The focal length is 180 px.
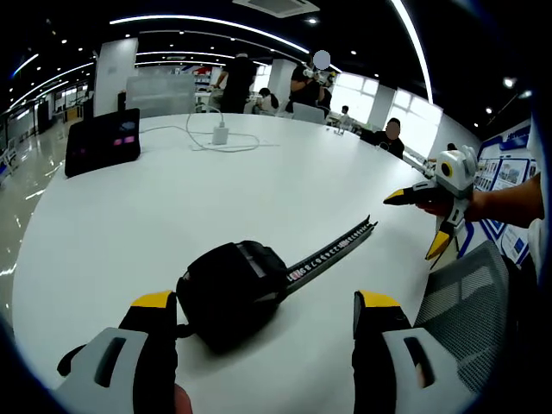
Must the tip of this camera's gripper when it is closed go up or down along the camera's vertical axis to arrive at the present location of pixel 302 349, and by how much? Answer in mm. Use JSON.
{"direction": "down", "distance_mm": 74}

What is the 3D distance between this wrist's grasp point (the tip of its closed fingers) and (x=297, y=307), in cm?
7.6

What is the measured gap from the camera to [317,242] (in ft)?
0.854

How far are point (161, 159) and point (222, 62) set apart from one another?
691.8 cm

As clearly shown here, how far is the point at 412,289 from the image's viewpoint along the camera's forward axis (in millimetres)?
209

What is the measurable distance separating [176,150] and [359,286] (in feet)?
1.637

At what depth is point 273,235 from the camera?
10.00 inches

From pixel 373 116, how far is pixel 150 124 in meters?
5.866

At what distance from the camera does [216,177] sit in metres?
0.349

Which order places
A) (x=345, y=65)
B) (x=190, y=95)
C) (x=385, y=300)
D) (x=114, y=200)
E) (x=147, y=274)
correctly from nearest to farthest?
(x=385, y=300), (x=147, y=274), (x=114, y=200), (x=190, y=95), (x=345, y=65)

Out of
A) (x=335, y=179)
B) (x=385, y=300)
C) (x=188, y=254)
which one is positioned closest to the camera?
(x=385, y=300)

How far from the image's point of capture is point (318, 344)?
0.140 metres

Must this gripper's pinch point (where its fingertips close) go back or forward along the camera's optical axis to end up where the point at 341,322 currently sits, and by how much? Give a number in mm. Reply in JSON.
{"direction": "forward", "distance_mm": 47}

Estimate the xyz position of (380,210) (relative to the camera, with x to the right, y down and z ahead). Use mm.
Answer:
(270, 2, 392)

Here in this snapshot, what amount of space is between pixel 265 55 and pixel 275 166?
21.652ft

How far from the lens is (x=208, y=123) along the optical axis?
2.305 feet

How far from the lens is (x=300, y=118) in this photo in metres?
1.467

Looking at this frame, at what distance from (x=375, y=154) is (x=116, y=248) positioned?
130.1 cm

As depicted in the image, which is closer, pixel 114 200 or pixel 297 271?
pixel 297 271

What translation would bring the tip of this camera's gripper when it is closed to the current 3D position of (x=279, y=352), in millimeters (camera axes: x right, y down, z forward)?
(4, 72, 14)

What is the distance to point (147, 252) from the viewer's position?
179mm

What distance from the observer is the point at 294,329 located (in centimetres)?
15.1

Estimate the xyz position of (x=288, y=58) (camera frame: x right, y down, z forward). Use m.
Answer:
(0.564, -4.932, 4.379)

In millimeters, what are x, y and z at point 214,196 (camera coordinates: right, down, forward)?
(-96, -23, 296)

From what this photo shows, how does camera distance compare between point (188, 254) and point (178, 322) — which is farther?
point (188, 254)

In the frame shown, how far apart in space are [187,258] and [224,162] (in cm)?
27.6

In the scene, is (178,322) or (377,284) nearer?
(178,322)
